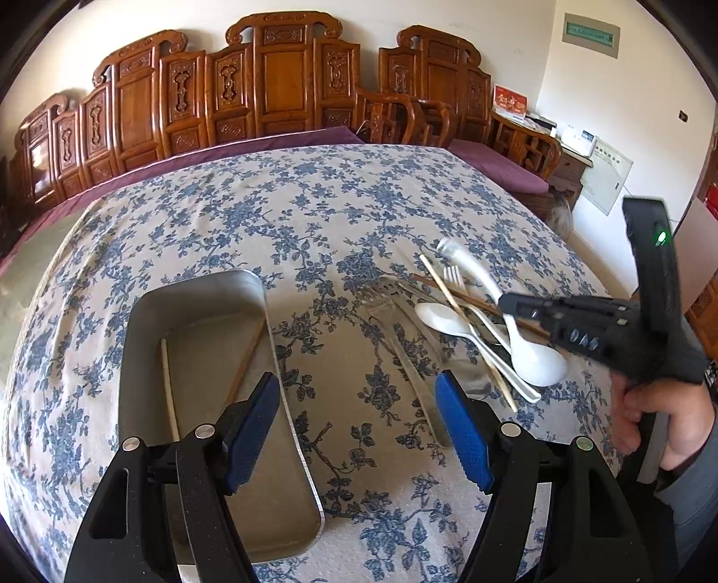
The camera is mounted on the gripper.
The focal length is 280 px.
Input: Guess how far the surface at (251, 530) is from the lens.
Output: 13.0 centimeters
Input: Depth comparison between the purple cushion near (216, 155) and the red card near (510, 100): which is farther?
Output: the red card
Input: Compute the depth of the carved wooden bench near (278, 90) in camera coordinates.
Output: 90.1 centimeters
Input: the camera and the tablecloth near (278, 224) more than 50 centimeters apart?
Output: no
